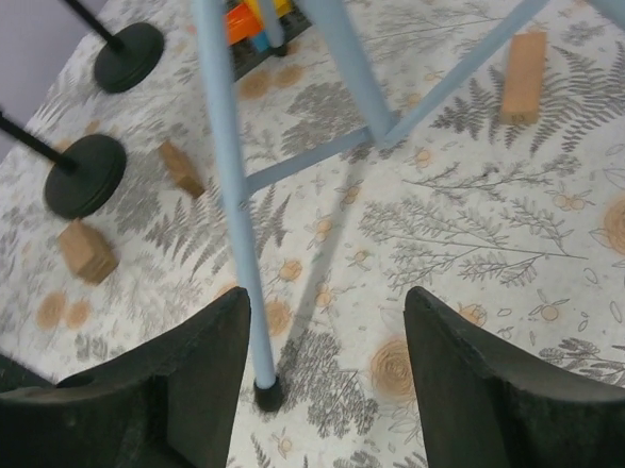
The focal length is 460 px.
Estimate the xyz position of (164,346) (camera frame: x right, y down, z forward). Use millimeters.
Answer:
(-31, 23, 96)

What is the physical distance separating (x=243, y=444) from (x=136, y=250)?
22.0 centimetres

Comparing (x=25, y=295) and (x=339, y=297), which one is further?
(x=25, y=295)

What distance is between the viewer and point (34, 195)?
568mm

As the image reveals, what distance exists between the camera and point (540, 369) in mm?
79

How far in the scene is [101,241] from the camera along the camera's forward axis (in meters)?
0.46

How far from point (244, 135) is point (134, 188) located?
0.442ft

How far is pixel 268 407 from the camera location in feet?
1.01

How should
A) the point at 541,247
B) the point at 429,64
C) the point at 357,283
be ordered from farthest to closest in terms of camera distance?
the point at 429,64 → the point at 357,283 → the point at 541,247

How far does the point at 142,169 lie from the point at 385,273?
1.007 ft

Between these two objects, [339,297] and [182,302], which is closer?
[339,297]

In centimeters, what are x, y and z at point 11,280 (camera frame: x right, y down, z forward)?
(-33.1, 5.1, 51.3)

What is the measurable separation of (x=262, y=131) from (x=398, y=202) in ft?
0.55

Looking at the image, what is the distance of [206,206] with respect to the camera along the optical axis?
433 millimetres

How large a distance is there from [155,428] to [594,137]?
1.089 ft

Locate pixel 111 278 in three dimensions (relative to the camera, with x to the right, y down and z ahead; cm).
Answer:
(-19.2, 4.2, 44.6)

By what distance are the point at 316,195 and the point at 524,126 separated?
6.57 inches

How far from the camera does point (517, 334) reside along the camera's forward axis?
0.27 metres

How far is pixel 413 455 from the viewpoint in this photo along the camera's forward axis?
0.27 m

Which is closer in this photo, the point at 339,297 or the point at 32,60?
the point at 339,297

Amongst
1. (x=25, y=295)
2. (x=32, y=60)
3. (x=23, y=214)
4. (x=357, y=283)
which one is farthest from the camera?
(x=32, y=60)

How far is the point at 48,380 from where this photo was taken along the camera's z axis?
0.43 m

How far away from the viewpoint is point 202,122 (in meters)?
0.49
